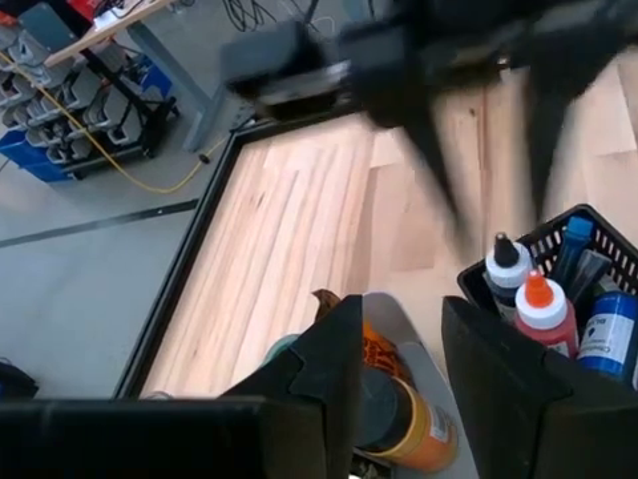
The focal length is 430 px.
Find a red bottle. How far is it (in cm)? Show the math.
Pixel: (545, 321)
Opposite edges: (516, 294), (576, 330)
Apparent span = √((576 - 516)² + (330 - 294)²) = 70 px
Physical span ≈ 4.2 cm
Depth = focal length · physical span / apparent span = 430 · 4.2 / 70 = 25.8 cm
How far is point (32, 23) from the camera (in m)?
2.084
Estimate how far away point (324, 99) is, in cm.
19.5
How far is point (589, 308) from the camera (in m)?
0.301
